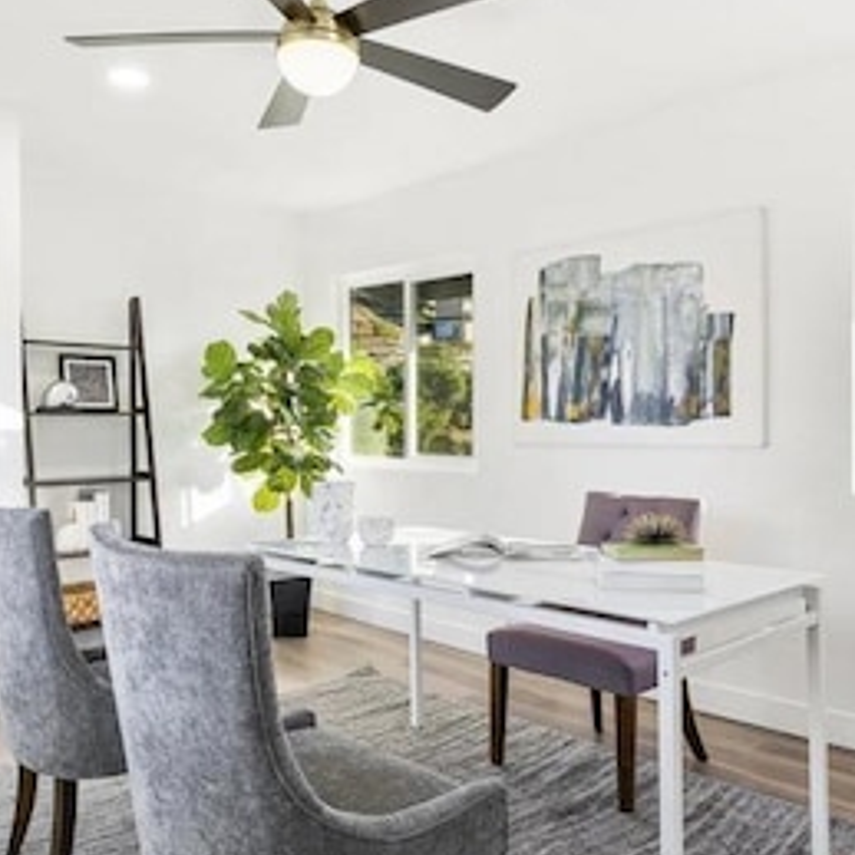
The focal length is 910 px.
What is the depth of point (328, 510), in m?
2.875
